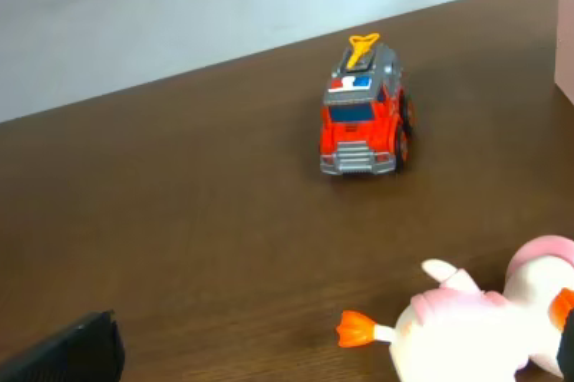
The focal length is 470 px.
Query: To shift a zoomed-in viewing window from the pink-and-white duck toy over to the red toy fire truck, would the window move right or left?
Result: Left.
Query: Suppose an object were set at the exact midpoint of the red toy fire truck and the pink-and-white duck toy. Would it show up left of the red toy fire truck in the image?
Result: No.
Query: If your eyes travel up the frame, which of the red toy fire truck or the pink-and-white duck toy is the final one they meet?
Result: The red toy fire truck.
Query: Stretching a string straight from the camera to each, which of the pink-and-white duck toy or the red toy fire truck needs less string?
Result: The pink-and-white duck toy.
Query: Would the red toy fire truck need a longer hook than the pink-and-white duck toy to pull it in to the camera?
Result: Yes.
